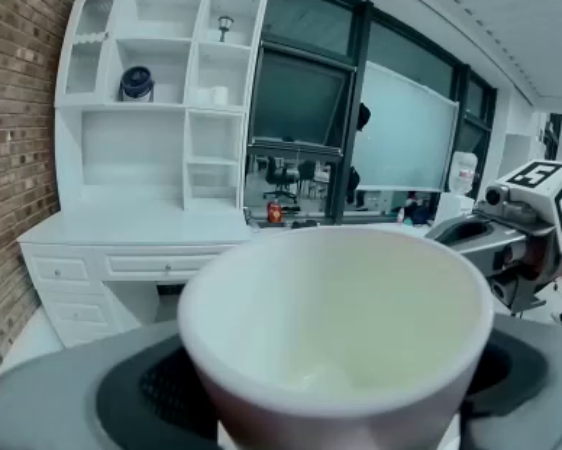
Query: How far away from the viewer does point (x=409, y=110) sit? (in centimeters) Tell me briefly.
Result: The distance between the lens and point (x=409, y=110) is 194.0 cm.
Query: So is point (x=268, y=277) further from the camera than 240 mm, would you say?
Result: No
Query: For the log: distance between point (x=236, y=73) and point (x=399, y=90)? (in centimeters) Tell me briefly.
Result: A string stretched from point (x=236, y=73) to point (x=399, y=90) would measure 173.0 cm.
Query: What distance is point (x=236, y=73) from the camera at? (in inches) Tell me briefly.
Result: Point (x=236, y=73) lies at roughly 45.0 in from the camera.
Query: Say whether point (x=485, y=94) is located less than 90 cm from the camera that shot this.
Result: No
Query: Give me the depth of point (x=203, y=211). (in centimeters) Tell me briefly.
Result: Seen from the camera, point (x=203, y=211) lies at a depth of 111.5 cm.
